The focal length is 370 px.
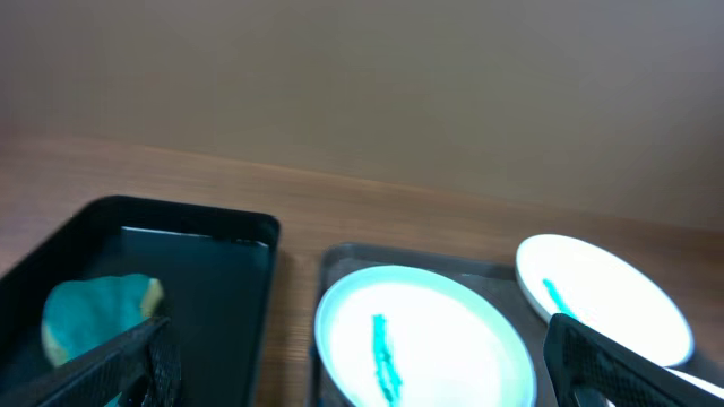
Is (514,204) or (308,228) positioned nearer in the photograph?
(308,228)

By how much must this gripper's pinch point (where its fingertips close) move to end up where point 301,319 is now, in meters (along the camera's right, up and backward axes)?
(-0.055, -0.070, -0.237)

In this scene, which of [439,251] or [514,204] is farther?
[514,204]

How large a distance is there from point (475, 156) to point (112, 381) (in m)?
0.620

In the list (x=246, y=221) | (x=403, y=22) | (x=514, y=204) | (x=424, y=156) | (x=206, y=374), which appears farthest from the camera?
(x=514, y=204)

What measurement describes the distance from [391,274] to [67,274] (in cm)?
29.7

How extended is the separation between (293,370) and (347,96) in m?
0.402

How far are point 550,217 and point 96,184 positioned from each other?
0.699 meters

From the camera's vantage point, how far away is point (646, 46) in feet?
1.849

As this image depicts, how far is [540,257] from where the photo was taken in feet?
1.511

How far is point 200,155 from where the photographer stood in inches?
22.81

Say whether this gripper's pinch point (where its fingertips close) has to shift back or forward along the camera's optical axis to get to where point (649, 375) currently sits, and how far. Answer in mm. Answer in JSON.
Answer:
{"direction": "back", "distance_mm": 32}

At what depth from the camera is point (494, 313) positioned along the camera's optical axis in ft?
1.162

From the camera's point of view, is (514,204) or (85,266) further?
(514,204)

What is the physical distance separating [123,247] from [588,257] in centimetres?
54.3

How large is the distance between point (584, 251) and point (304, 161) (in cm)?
42.6

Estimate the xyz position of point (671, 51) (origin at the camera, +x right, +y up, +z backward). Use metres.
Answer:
(0.485, 0.241, -0.571)

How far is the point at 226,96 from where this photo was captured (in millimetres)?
542

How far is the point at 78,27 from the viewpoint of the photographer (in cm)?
48.0

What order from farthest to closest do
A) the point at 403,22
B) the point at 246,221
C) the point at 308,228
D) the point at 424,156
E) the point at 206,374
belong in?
the point at 424,156, the point at 403,22, the point at 308,228, the point at 246,221, the point at 206,374

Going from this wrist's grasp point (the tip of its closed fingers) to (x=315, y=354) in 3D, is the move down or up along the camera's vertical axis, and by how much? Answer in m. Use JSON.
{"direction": "down", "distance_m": 0.087}

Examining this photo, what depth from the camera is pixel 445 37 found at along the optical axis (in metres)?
0.529

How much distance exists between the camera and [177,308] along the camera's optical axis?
310 mm

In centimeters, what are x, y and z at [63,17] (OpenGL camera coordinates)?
(-38.9, 24.4, -47.3)

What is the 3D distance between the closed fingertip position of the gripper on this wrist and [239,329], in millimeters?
243

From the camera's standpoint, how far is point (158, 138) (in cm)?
56.4

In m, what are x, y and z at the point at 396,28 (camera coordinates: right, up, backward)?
(0.048, 0.249, -0.518)
